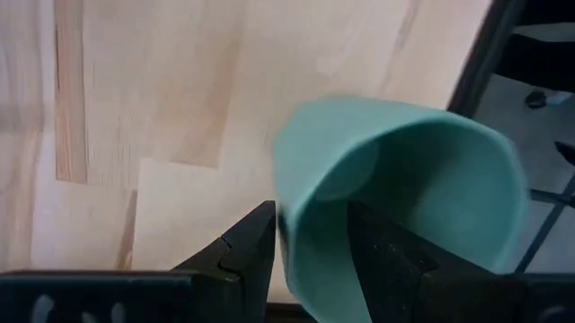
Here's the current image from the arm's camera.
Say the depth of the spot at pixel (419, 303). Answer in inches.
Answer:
2.4
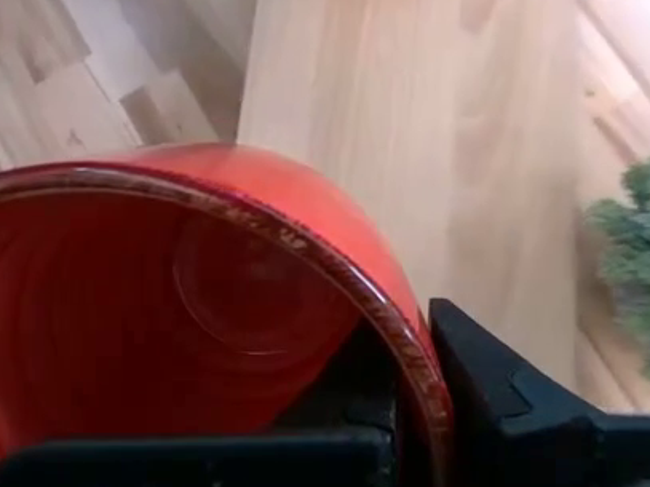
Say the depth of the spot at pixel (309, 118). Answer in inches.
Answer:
11.8
